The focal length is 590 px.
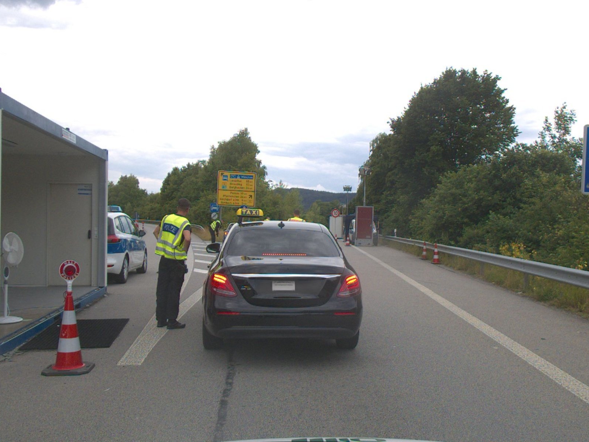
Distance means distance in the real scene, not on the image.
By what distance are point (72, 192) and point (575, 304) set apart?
1016 centimetres

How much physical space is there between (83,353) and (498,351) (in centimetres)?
468

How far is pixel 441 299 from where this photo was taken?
11.9 meters

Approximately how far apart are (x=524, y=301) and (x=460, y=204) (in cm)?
1267

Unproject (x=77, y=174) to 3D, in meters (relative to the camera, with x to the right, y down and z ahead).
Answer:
(-4.40, -0.89, 12.15)

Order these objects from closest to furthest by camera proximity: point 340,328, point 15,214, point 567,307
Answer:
point 340,328
point 567,307
point 15,214

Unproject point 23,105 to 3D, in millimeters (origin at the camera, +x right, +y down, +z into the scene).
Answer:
(-3186, -1291, 7039)

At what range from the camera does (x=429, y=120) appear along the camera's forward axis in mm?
41100

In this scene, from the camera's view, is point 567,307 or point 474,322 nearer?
point 474,322

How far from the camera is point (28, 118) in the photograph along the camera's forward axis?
732cm

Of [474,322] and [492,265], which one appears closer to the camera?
[474,322]

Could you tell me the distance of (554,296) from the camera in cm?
1191

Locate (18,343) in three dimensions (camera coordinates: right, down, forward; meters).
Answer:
(-3.16, 1.34, 6.87)

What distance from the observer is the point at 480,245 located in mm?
20272

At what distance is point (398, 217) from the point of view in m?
47.0

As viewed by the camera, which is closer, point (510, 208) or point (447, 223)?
point (510, 208)

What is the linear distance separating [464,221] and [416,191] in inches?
721

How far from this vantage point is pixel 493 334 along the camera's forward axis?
8.11m

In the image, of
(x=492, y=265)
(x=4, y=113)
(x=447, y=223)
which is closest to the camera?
(x=4, y=113)

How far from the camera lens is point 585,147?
13.4 metres

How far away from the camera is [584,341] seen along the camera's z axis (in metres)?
7.78

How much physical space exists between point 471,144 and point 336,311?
1434 inches

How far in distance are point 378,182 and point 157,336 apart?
55012 mm
